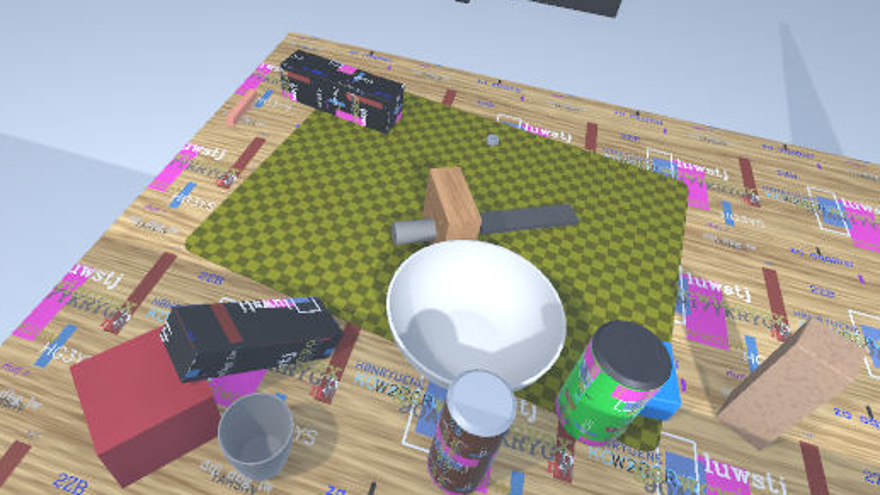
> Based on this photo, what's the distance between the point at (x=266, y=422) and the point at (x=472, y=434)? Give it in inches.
8.0
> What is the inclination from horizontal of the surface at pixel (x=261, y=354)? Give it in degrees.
89
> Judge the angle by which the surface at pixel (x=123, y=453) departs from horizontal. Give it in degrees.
89
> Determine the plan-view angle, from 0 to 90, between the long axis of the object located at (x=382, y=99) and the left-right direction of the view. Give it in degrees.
23
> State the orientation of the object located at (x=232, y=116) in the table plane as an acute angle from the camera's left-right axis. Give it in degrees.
78
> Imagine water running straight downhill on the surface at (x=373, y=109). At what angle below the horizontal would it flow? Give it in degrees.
90
